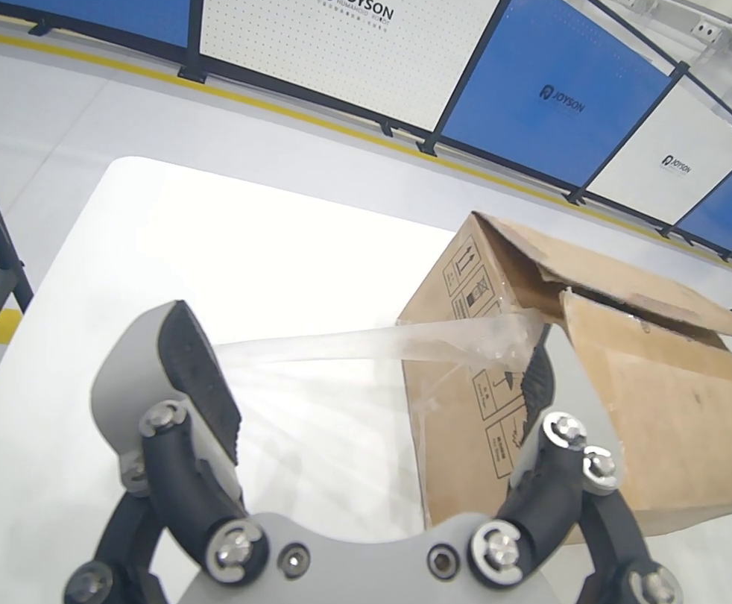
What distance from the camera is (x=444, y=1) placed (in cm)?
184.1

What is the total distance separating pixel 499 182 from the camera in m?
2.601

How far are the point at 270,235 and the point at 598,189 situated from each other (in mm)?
3320

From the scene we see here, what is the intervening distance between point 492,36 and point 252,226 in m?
2.263

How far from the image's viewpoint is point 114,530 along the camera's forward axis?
0.074 meters

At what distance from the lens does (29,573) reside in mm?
183

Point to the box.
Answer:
(630,396)

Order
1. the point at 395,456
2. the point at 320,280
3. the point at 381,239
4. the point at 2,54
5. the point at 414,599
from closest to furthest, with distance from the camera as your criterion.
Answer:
the point at 414,599, the point at 395,456, the point at 320,280, the point at 381,239, the point at 2,54

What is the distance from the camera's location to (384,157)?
217.6 centimetres

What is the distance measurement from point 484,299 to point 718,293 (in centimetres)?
411.4

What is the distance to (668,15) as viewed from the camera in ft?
11.432

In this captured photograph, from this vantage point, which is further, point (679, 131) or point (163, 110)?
point (679, 131)

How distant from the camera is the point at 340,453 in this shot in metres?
0.297

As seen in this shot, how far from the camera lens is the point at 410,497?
0.294 metres

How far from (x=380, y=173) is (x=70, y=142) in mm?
1418

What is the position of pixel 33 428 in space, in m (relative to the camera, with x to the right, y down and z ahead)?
(-0.225, 0.085, 0.229)

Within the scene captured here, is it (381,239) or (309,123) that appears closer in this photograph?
(381,239)

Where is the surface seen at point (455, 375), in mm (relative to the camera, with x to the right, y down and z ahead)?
(71, 57, 277)
